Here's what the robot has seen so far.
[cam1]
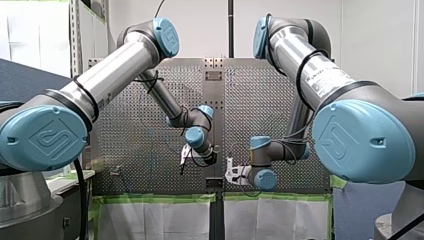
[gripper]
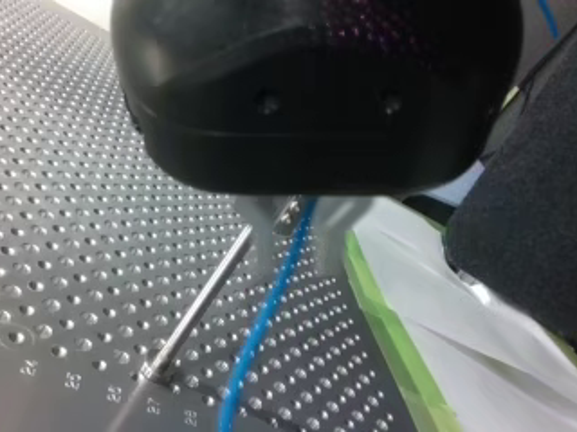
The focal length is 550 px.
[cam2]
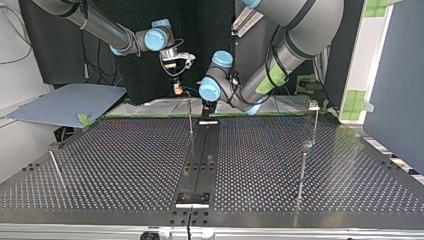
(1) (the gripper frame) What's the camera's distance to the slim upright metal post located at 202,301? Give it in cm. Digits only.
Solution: 25.9
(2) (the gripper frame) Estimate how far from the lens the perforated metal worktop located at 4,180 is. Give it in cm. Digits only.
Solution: 33.8
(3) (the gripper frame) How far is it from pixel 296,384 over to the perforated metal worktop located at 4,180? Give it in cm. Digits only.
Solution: 22.4
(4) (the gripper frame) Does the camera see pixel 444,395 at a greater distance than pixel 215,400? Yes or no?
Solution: Yes.
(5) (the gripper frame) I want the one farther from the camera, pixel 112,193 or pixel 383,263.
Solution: pixel 383,263
